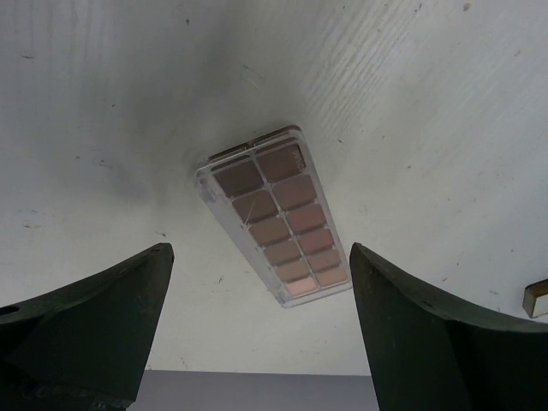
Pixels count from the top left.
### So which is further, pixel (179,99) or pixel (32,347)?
Pixel (179,99).

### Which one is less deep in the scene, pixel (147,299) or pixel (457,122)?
Pixel (147,299).

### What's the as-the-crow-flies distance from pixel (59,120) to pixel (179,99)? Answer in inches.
Approximately 1.8 in.

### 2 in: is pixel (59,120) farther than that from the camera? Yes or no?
Yes.

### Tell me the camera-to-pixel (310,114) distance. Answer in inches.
Approximately 5.6 in.

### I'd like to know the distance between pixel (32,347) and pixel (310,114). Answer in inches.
Approximately 4.7 in.

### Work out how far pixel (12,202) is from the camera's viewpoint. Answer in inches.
Approximately 6.0 in.

